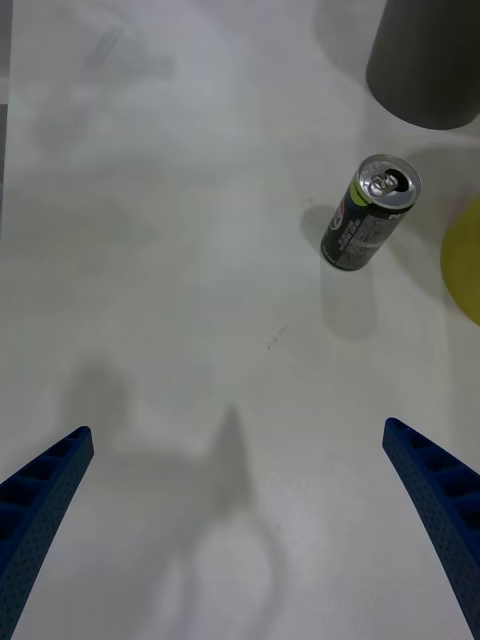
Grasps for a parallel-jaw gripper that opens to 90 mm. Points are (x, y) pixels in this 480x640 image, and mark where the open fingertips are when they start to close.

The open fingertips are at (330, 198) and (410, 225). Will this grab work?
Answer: Yes

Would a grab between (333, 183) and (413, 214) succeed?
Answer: Yes

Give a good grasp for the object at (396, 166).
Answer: [[335, 181], [410, 228]]

